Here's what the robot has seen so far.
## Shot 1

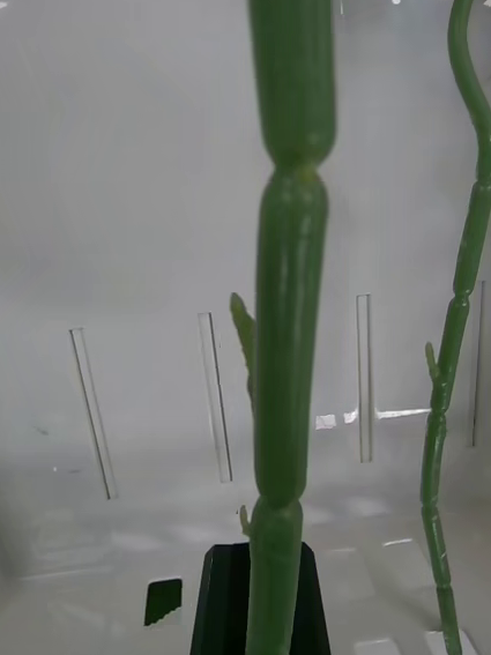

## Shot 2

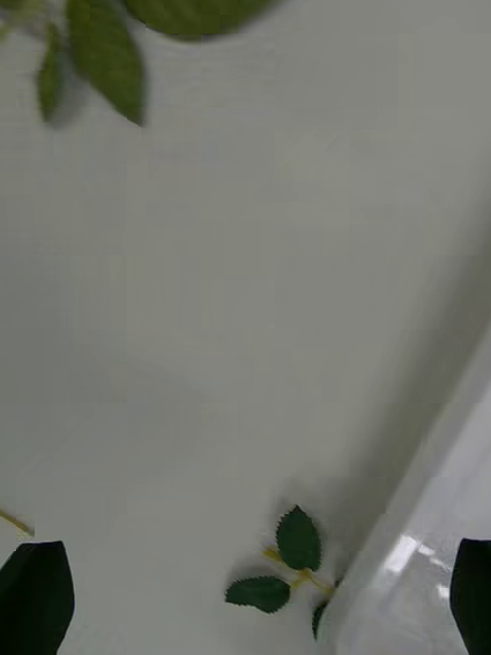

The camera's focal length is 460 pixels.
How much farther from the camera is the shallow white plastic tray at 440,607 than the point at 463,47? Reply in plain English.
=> From the camera, the shallow white plastic tray at 440,607 is more distant than the point at 463,47 by 5.4 cm.
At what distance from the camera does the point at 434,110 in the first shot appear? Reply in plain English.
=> Seen from the camera, the point at 434,110 in the first shot lies at a depth of 15.4 cm.
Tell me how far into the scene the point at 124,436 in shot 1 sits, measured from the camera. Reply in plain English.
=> The distance from the camera to the point at 124,436 in shot 1 is 17.6 cm.
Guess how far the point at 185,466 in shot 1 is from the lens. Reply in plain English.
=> Measured from the camera, the point at 185,466 in shot 1 is 18.2 cm away.
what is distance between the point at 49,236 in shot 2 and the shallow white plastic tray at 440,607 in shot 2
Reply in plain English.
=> Going straight from the point at 49,236 in shot 2 to the shallow white plastic tray at 440,607 in shot 2 covers 30.8 cm.
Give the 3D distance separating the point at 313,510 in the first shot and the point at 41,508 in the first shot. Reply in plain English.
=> The actual distance between the point at 313,510 in the first shot and the point at 41,508 in the first shot is close to 11.3 cm.
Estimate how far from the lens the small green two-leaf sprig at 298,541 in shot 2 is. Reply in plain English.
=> The range from the camera to the small green two-leaf sprig at 298,541 in shot 2 is 25.6 cm.
